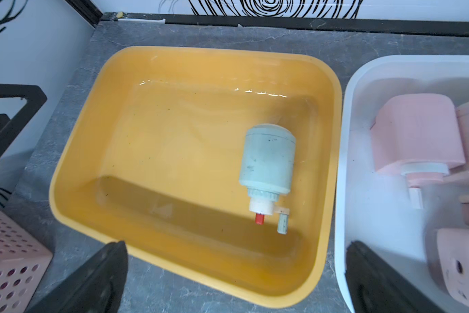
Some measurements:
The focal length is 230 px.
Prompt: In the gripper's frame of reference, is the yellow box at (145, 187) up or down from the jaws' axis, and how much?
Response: 14.8 cm down

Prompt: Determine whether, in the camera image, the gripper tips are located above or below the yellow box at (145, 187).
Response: below

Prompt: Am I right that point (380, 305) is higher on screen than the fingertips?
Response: no

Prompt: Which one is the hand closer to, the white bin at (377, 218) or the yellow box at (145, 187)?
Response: white bin

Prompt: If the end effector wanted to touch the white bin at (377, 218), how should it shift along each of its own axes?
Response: 15.9 cm right, 11.8 cm down and 12.5 cm forward

